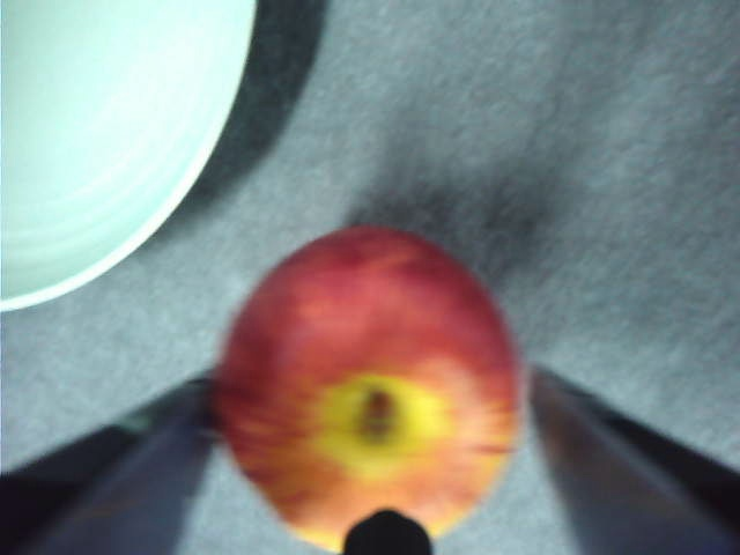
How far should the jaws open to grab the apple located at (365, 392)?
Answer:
Roughly 0.062 m.
